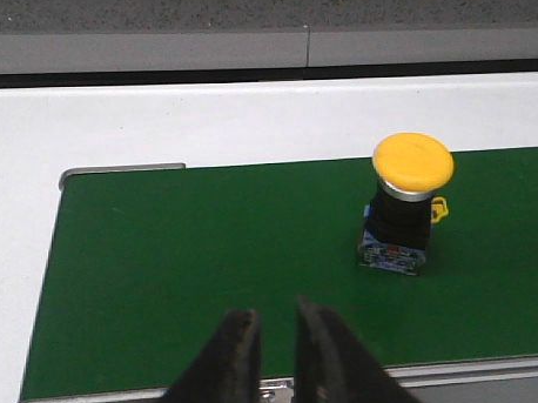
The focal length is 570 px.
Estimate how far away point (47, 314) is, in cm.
30.3
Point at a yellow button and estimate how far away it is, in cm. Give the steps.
Pixel: (411, 161)
Edges: (374, 162), (452, 162)
Apparent span = 452 - 374 = 78 px
Real span ≈ 3.8 cm
Distance = focal length · real span / apparent span = 570 · 3.8 / 78 = 27.8 cm
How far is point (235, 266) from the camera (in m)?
0.324
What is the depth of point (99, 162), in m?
0.476
